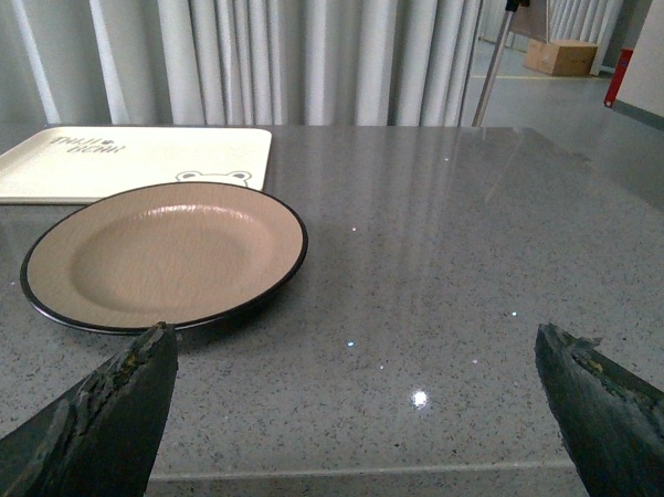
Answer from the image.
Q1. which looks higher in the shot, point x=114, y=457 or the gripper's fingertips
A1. the gripper's fingertips

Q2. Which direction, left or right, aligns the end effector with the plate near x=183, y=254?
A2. left

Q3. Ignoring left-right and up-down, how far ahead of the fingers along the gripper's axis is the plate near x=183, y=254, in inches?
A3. 10.5 in

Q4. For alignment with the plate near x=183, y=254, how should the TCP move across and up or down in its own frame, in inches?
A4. left 5.0 in / down 5.8 in

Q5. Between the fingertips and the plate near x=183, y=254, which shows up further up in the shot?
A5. the plate near x=183, y=254

